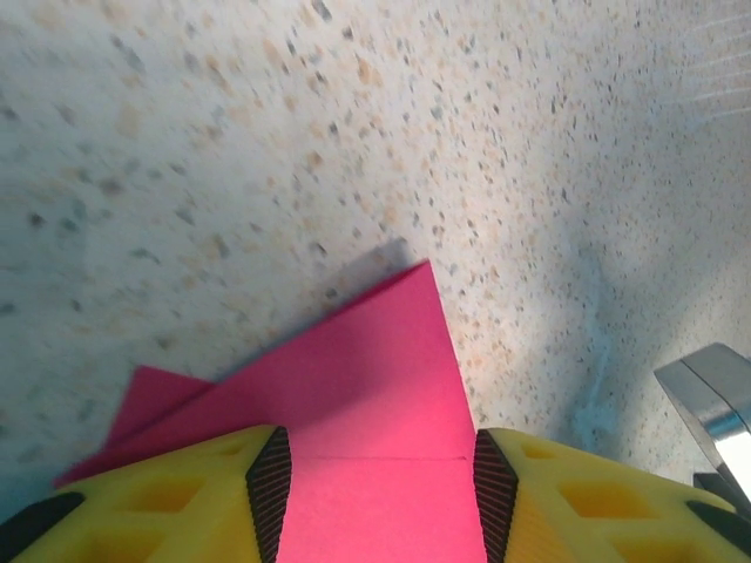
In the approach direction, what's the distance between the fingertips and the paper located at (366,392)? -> about 21 mm
